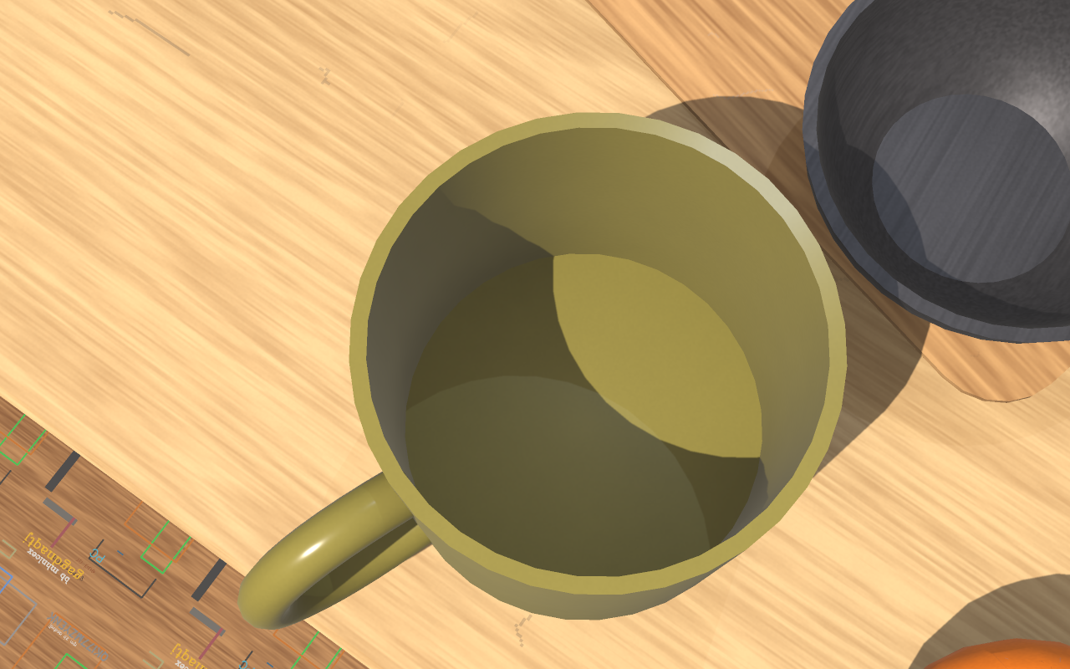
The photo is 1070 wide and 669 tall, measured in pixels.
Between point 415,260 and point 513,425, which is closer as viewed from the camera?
point 415,260

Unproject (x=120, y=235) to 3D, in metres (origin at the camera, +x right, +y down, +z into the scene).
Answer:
(-0.098, -0.023, 0.327)

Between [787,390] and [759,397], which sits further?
[759,397]

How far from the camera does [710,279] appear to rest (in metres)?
0.304

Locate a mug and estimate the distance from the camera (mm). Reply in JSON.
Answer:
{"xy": [577, 375], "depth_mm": 314}

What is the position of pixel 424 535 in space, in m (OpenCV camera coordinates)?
(-0.023, 0.042, 0.287)

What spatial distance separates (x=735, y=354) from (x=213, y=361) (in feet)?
0.395

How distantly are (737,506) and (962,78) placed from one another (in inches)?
4.58

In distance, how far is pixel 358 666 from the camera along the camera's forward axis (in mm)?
1188

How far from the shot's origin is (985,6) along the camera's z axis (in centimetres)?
31.8

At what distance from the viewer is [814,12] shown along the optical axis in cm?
34.0

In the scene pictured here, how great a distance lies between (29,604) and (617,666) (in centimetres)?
102.2

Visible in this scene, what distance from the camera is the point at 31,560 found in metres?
1.211

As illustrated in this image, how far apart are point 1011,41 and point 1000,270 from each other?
0.054m

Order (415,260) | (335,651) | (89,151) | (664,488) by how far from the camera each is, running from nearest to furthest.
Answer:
(415,260) → (664,488) → (89,151) → (335,651)

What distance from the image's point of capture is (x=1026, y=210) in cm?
32.3

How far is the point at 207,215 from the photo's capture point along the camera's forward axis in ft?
1.078

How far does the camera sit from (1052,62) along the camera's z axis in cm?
32.2
